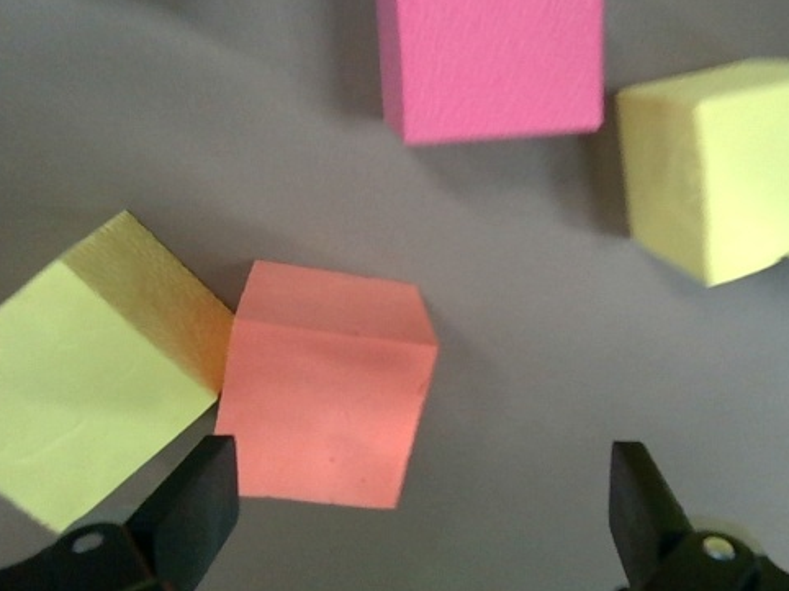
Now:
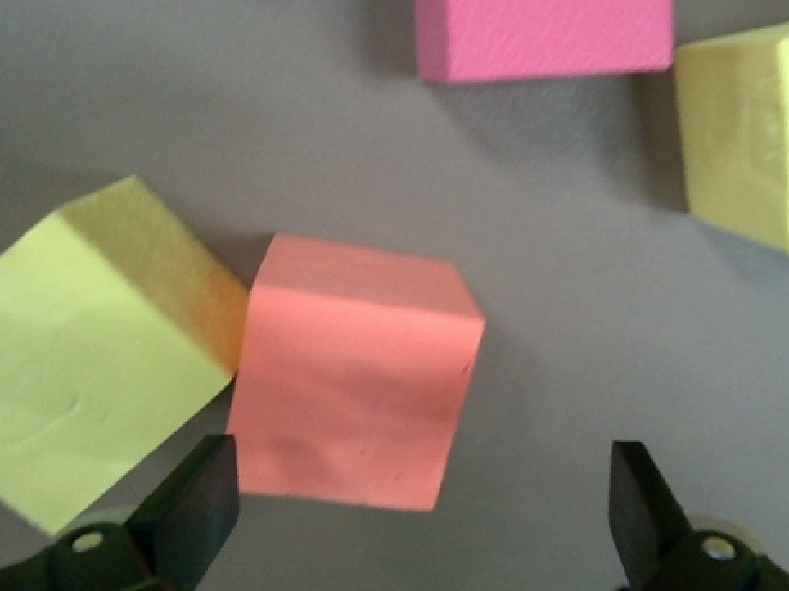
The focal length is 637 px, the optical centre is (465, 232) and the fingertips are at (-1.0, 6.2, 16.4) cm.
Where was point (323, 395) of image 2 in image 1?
[297, 410]
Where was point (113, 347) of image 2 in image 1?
[112, 372]
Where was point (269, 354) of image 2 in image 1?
[249, 375]
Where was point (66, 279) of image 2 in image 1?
[70, 315]
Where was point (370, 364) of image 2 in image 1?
[339, 382]
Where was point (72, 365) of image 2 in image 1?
[77, 389]
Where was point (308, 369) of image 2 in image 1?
[284, 387]
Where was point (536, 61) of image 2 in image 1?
[481, 125]
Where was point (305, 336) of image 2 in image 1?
[281, 360]
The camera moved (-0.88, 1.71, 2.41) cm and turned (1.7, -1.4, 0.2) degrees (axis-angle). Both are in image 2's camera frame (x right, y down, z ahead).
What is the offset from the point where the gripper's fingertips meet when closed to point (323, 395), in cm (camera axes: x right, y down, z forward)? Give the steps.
In image 1: (297, 410)
Lens distortion: small
Corrected for the turn = (297, 410) rotated by (-1.7, 1.4, -0.2) degrees = (313, 430)
Parallax in y = 430 - 395 = 35 px
Pixels from centre = 430 - 232 = 198 px
Depth = (focal length * move down - pixels from centre * move ahead) / parallax = (637 * 1.71 - 198 * 2.41) / 35 = (1089.27 - 477.18) / 35 = 612.09 / 35 = 17.5 cm
Right of the camera = (x - centre x) * depth / focal length = (323 - 465) * 17.5 / 637 = -3.9 cm
Down from the camera = (y - centre y) * depth / focal length = (395 - 232) * 17.5 / 637 = 4.5 cm
Offset = (right, down, depth) - fingertips = (-3.9, 4.5, 17.5) - (-1.0, 6.2, 16.4) = (-2.9, -1.7, 1.1) cm
Between the fingers? maybe
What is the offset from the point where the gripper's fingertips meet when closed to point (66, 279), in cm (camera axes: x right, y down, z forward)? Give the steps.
In image 1: (70, 315)
Lens distortion: small
Corrected for the turn = (70, 315) rotated by (-1.7, 1.4, -0.2) degrees = (90, 334)
Parallax in y = 334 - 279 = 55 px
Pixels from centre = 334 - 232 = 102 px
Depth = (focal length * move down - pixels from centre * move ahead) / parallax = (637 * 1.71 - 102 * 2.41) / 55 = (1089.27 - 245.82) / 55 = 843.45 / 55 = 15.3 cm
Right of the camera = (x - centre x) * depth / focal length = (66 - 465) * 15.3 / 637 = -9.6 cm
Down from the camera = (y - centre y) * depth / focal length = (279 - 232) * 15.3 / 637 = 1.1 cm
Offset = (right, down, depth) - fingertips = (-9.6, 1.1, 15.3) - (-1.0, 6.2, 16.4) = (-8.6, -5.1, -1.1) cm
Between the fingers? no
